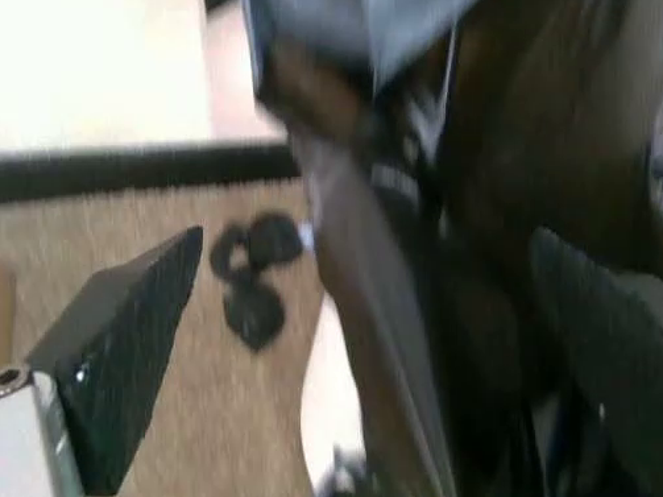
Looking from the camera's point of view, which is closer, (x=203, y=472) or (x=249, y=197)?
(x=203, y=472)

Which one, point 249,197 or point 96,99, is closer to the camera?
point 96,99

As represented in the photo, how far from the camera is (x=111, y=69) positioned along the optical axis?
0.372 meters

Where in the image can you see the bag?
[468,187]

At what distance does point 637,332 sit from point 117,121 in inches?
16.77

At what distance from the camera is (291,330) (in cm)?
49.4

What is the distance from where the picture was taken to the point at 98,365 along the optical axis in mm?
77

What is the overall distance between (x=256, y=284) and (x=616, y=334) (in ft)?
1.413

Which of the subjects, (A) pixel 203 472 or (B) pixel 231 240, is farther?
(B) pixel 231 240

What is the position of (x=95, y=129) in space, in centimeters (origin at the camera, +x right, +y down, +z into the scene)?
(-22.3, -8.4, 40.3)

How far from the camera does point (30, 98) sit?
36.5 centimetres

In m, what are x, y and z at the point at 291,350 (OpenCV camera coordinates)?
(-0.044, 0.085, 0.483)

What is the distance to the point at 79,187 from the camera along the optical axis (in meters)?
0.438

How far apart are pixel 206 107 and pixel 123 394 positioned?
37.7 cm

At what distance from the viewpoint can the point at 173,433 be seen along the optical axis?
410 mm

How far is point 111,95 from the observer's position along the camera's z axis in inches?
15.23

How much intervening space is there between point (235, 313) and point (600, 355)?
425 millimetres

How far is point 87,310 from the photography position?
0.085m
